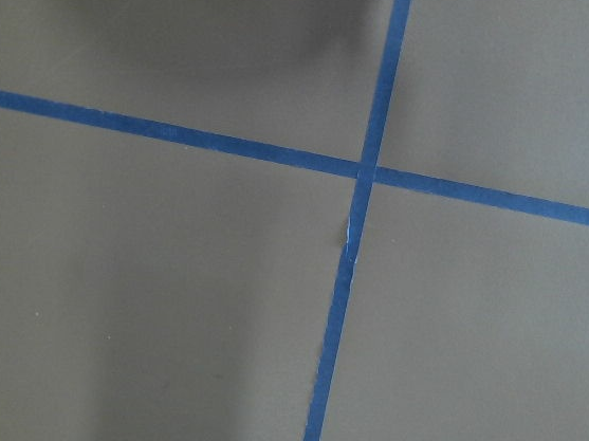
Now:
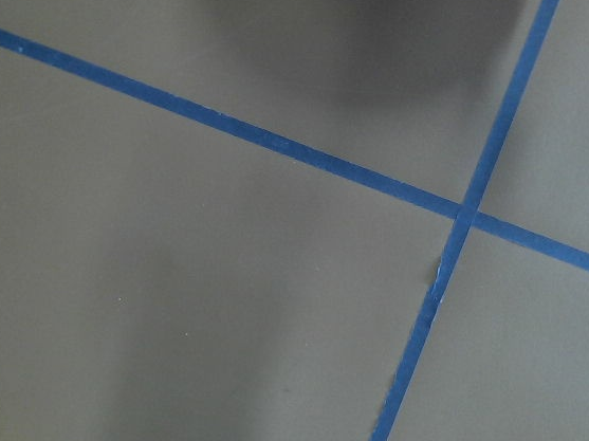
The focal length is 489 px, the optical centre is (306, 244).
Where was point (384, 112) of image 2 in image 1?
[267, 83]
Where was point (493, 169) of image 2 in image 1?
[385, 122]
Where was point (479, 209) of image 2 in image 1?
[378, 164]
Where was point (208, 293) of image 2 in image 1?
[124, 293]
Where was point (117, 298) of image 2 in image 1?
[34, 313]
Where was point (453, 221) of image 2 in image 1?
[354, 180]
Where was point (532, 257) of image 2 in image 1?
[439, 203]
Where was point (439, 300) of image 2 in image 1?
[354, 261]
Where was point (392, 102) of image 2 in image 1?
[273, 71]
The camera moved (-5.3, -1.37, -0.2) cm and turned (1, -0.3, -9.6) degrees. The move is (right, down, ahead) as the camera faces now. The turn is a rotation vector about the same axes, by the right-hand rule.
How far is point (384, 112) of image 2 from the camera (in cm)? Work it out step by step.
Same point in image 1: (267, 83)
Lens distortion: small
Corrected for the turn = (267, 83) rotated by (-1, 0.3, 9.6) degrees = (296, 88)
Shift in x = 296 - 384 = -88 px
Pixels from centre = 296 - 306 = -10 px
Depth = (focal length * move right - pixels from centre * move ahead) / shift = (489 * (-5.3) - (-10) * (-0.2)) / (-88) = (-2591.7 - 2) / (-88) = -2593.7 / (-88) = 29.5 cm
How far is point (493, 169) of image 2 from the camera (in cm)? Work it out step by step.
Same point in image 1: (385, 122)
Lens distortion: small
Corrected for the turn = (385, 122) rotated by (-1, 0.3, 9.6) degrees = (406, 146)
Shift in x = 406 - 493 = -87 px
Pixels from centre = 406 - 306 = 100 px
Depth = (focal length * move right - pixels from centre * move ahead) / shift = (489 * (-5.3) - 100 * (-0.2)) / (-87) = (-2591.7 - (-20)) / (-87) = -2571.7 / (-87) = 29.6 cm
